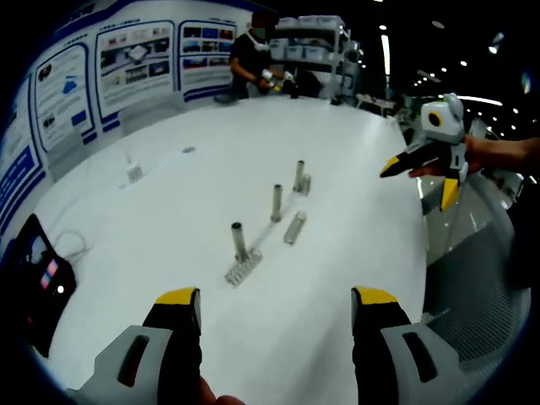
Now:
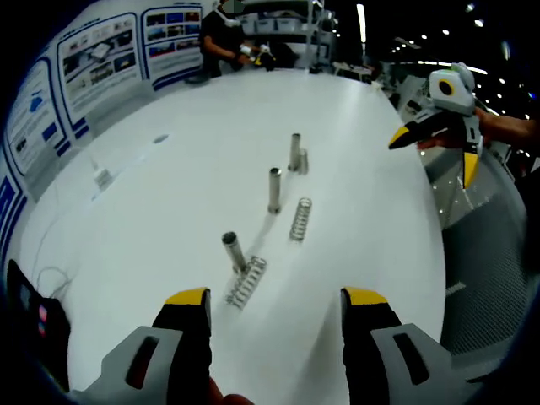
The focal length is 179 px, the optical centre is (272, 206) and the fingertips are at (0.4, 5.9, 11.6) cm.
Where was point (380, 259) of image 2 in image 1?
[360, 269]
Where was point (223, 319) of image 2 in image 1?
[219, 294]
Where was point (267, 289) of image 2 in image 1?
[259, 276]
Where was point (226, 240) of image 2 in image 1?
[234, 225]
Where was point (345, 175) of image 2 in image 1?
[341, 199]
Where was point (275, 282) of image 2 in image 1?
[267, 271]
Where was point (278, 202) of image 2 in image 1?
[278, 213]
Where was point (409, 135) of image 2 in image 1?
[400, 164]
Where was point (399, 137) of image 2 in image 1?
[390, 167]
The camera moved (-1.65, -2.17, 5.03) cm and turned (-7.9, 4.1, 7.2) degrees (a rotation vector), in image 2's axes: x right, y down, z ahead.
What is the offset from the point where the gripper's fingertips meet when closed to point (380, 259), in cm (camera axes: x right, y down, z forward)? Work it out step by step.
Match in image 1: (360, 269)
Lens distortion: too large to triangulate
Estimated depth ≈ 16.8 cm
Right of the camera ≈ 12.1 cm
Down from the camera ≈ 5.9 cm
From the fingertips = (right, down, depth) - fingertips = (12.1, 5.9, 16.8) - (0.4, 5.9, 11.6) = (11.7, 0.0, 5.2) cm
If I closed now, would that point be between the fingertips? no
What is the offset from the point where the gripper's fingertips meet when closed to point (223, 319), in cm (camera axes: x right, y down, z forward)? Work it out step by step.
Match in image 1: (219, 294)
Lens distortion: too large to triangulate
Estimated depth ≈ 13.1 cm
Right of the camera ≈ -4.4 cm
Down from the camera ≈ 9.9 cm
From the fingertips = (right, down, depth) - fingertips = (-4.4, 9.9, 13.1) - (0.4, 5.9, 11.6) = (-4.8, 4.0, 1.5) cm
If I closed now, would that point be between the fingertips? no
